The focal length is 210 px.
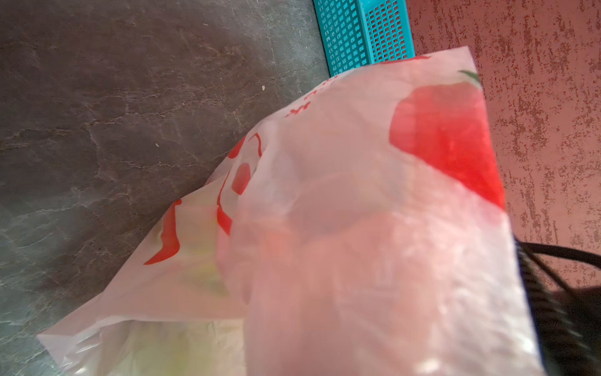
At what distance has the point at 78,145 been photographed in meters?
0.18

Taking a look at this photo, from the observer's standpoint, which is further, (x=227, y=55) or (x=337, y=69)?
(x=337, y=69)

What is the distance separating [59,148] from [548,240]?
86.1 cm

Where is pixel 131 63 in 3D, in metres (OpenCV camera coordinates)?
(-0.165, -0.113, 0.209)

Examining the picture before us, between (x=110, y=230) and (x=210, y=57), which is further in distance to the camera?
(x=210, y=57)

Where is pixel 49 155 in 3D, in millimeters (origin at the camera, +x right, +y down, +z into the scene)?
(-197, -23, 167)

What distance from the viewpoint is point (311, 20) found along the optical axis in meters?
0.42

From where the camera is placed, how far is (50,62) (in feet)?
0.56

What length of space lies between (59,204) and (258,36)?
0.30 m

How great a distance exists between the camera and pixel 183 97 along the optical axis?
0.24 metres

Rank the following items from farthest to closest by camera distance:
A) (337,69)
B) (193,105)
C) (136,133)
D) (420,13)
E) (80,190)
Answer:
1. (420,13)
2. (337,69)
3. (193,105)
4. (136,133)
5. (80,190)

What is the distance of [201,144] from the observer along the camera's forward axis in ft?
0.82

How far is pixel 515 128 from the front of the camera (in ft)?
1.64

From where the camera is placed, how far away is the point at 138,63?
0.21m

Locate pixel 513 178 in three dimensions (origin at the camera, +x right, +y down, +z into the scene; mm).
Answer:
(529, -18, 518)

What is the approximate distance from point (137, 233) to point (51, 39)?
16.4 centimetres

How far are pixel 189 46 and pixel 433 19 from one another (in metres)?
0.64

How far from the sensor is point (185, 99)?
0.24m

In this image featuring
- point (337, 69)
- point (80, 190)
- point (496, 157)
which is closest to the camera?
point (80, 190)

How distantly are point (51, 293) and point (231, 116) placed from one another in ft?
0.74

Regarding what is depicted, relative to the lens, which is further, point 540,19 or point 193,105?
point 540,19

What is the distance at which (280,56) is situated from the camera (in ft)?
1.15

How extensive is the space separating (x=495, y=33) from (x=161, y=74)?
0.70 metres
